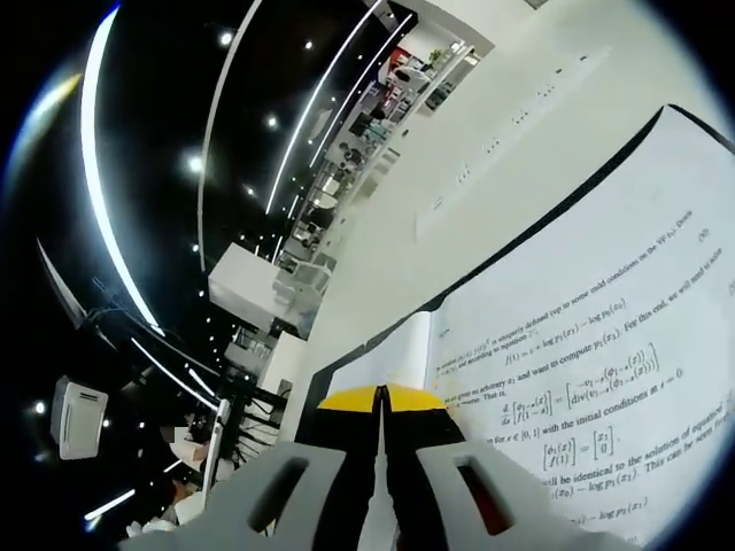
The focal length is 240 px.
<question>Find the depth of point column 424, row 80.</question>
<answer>~298.3 cm.</answer>
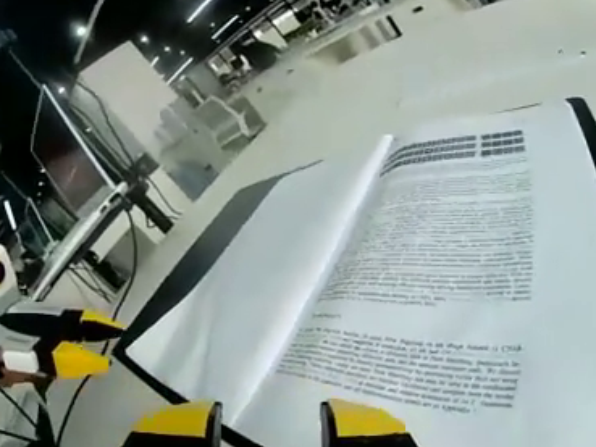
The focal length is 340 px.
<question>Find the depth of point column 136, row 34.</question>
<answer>~406.4 cm.</answer>
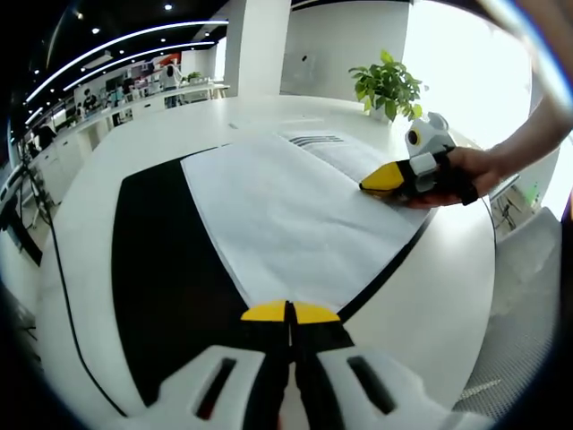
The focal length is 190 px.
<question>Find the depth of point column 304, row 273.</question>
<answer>~14.3 cm.</answer>
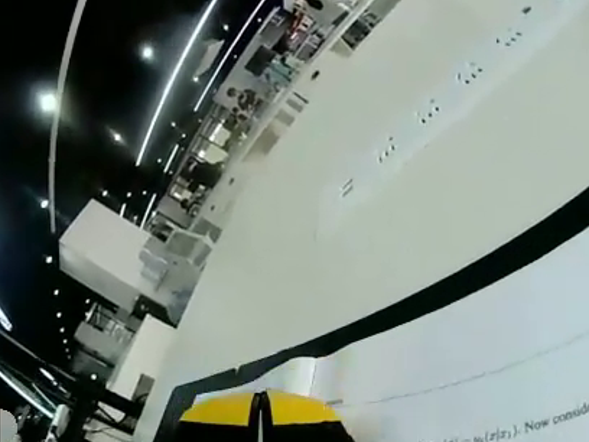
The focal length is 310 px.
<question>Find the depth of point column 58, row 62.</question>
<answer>~202.5 cm.</answer>
